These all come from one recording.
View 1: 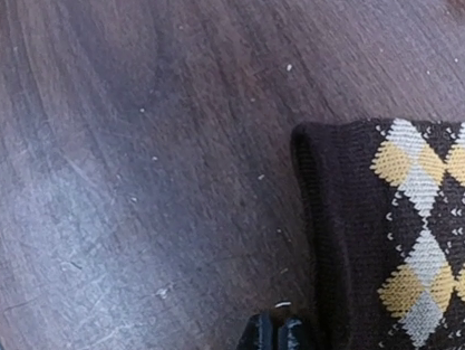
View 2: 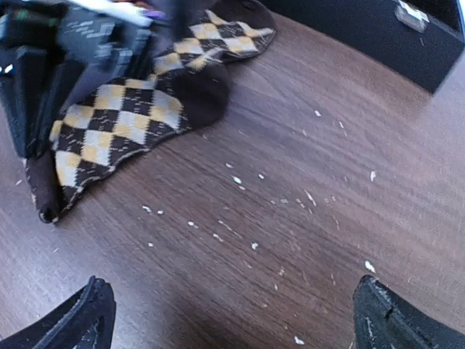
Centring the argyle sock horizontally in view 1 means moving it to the left.
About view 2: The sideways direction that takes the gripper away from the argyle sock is right.
